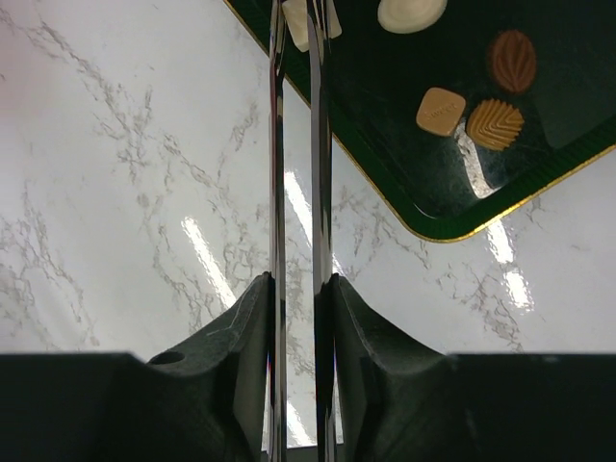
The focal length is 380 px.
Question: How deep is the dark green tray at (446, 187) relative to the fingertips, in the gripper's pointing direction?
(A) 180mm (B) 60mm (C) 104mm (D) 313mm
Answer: (C)

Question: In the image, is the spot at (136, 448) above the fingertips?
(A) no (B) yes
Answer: (A)

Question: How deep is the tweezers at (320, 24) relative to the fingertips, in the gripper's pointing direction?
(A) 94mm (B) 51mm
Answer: (A)

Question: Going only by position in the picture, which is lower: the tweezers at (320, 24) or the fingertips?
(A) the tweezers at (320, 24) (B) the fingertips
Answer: (B)

